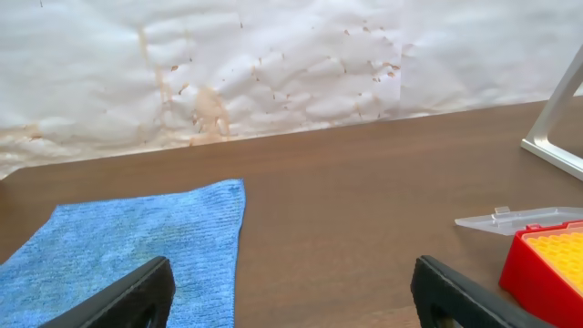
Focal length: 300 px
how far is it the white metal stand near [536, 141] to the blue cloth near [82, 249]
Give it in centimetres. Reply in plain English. I get 64.9cm.
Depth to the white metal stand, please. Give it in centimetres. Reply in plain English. The depth is 44.0cm.
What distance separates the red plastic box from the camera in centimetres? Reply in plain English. Its depth is about 21.7cm.
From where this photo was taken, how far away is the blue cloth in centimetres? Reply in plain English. I'd say 36.1cm.
